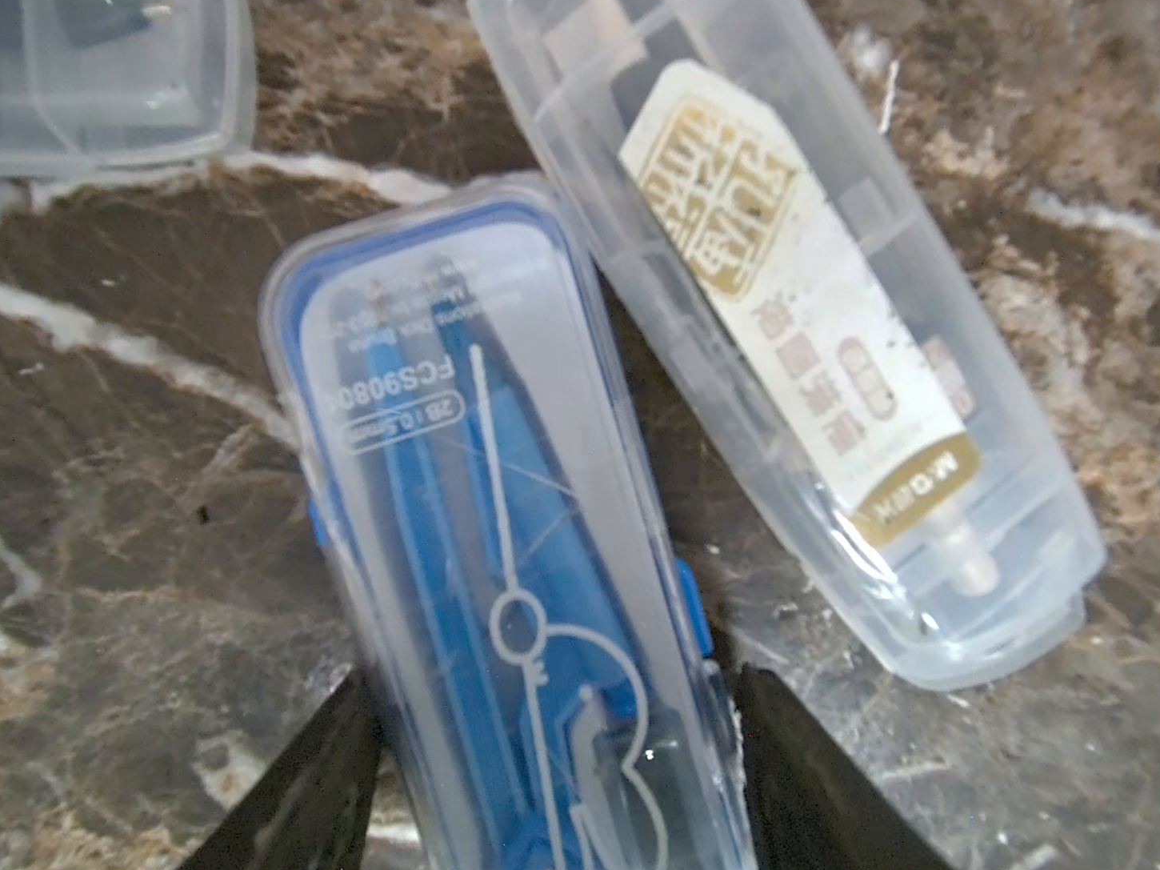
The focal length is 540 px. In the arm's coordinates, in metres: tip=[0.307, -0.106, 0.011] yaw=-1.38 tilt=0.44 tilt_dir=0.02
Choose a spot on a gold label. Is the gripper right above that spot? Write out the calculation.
Gold label: pixel (792, 333)
Going straight down, the gripper lands at: (556, 700)
Gap right in the picture: about 0.033 m
Gap up in the picture: about 0.060 m
Picture right, in the arm's axes = (cos(yaw), sin(yaw)) = (cos(-1.38), sin(-1.38)) = (0.190, -0.982)
Picture up, in the arm's axes = (-sin(yaw), cos(yaw)) = (0.982, 0.190)
Move = gap right * picture right + gap up * picture up = 0.033 * (0.190, -0.982) + 0.060 * (0.982, 0.190) = (0.065, -0.021) m
Target = tip + move = (0.307, -0.106) + (0.065, -0.021) = (0.372, -0.127) m
Length of the move = sqrt(0.065^2 + (-0.021)^2) = 0.068 m
Lined up (within 0.02 m)? 0.068 >= 0.02, so no
